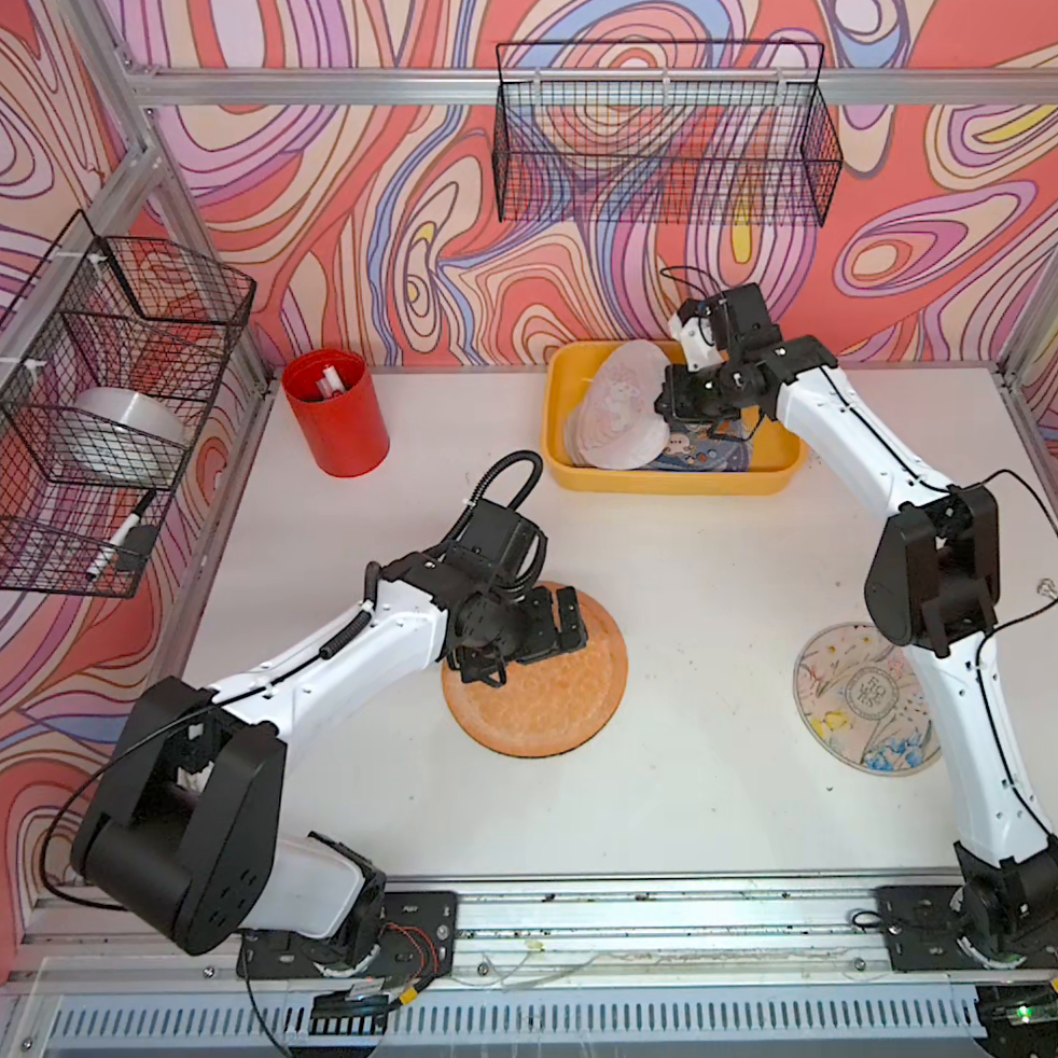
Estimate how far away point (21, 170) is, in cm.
76.2
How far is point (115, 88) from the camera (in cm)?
88.5
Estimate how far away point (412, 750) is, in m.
0.874
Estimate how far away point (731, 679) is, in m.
0.919
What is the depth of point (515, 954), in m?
0.745
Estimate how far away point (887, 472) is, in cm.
65.7
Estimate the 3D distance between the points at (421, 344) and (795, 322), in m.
0.577
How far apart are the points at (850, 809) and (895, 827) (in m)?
0.049
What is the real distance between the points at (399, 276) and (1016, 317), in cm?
92.8
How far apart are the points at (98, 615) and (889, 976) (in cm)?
89.8
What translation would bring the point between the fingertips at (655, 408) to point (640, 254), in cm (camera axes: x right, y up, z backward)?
-1.4, 22.4, -11.1
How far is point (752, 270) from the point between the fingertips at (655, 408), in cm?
28.6
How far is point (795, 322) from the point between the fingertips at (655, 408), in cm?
33.2
